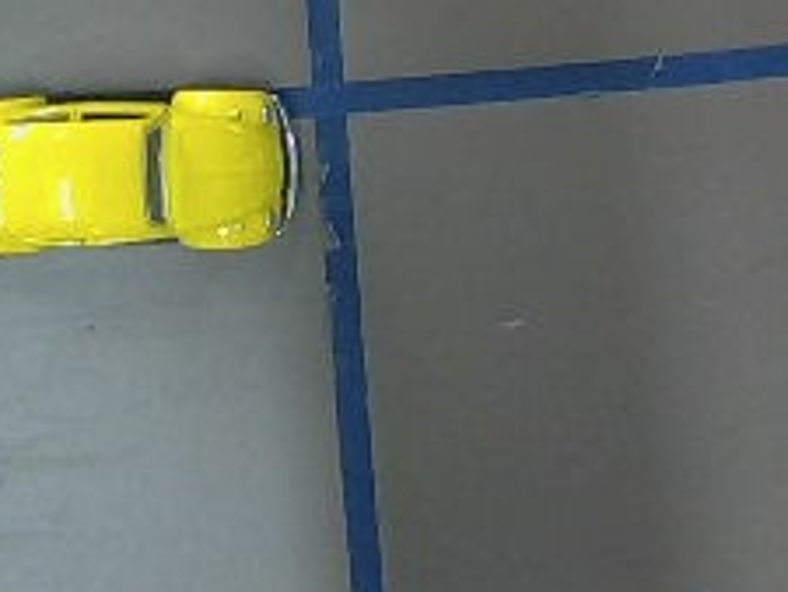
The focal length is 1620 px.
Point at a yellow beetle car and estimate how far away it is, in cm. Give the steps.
Position in the image: (33, 173)
Edge pixels: (107, 101), (109, 244)
Apparent span = √((109 − 107)² + (244 − 101)²) = 143 px
True span ≈ 4.2 cm
Distance = focal length × true span ÷ apparent span = 1620 × 4.2 ÷ 143 = 47.6 cm
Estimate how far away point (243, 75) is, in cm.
50.0
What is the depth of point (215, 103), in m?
0.475
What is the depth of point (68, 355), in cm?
50.4
